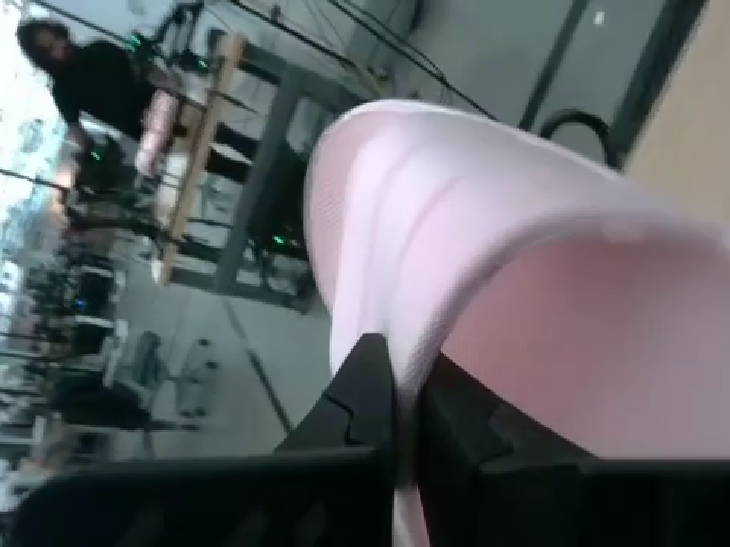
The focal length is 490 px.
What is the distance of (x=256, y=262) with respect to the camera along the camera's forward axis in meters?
2.80

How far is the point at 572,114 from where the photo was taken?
1.35 meters

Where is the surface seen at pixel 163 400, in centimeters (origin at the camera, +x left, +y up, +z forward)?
(166.8, -105.1, 403.0)

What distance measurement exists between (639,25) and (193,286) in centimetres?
218.5

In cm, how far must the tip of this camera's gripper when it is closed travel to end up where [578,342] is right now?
6.0

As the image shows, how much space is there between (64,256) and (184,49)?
7.188ft

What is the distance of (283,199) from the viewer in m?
2.31

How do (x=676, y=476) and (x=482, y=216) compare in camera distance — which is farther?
(x=482, y=216)

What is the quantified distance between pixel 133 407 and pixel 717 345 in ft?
13.14

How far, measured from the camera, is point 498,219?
85mm

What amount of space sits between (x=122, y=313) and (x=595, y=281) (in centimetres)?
457.7

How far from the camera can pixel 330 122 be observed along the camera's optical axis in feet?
8.77

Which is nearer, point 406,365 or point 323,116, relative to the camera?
point 406,365

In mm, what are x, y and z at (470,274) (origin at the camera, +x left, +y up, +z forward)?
(-18, 0, 82)

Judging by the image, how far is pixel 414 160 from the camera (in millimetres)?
116

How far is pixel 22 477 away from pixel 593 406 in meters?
3.71

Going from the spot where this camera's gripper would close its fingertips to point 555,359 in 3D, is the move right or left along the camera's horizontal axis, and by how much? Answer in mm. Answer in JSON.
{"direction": "right", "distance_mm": 46}

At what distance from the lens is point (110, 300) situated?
3994 millimetres

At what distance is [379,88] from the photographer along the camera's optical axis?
8.492 feet

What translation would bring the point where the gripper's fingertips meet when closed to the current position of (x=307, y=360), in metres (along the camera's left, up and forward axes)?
(0.324, -0.461, 2.594)

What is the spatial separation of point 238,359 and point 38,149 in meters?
1.79

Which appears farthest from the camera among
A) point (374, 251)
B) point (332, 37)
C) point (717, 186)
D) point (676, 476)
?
point (332, 37)

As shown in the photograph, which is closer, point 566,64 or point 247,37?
point 566,64

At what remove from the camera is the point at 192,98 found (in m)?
2.38

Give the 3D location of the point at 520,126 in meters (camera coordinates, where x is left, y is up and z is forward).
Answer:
(-0.574, 0.541, 1.822)

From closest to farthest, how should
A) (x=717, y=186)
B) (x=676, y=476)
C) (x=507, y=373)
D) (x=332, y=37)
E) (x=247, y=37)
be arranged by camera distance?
(x=676, y=476), (x=507, y=373), (x=717, y=186), (x=247, y=37), (x=332, y=37)

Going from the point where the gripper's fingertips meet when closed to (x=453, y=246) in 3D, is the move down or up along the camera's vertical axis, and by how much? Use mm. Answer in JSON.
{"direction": "up", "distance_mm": 25}
